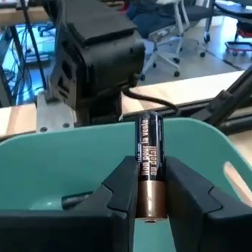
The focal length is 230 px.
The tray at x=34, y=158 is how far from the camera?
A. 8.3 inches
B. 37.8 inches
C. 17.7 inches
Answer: A.
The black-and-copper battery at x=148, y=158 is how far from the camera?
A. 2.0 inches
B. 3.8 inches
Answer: B.
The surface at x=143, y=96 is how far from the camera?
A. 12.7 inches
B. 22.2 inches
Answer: A.
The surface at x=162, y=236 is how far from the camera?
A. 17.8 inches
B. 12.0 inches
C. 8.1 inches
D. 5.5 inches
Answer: C.
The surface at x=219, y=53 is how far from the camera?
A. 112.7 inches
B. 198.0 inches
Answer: A.
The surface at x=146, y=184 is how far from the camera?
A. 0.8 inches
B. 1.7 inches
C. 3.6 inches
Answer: C.
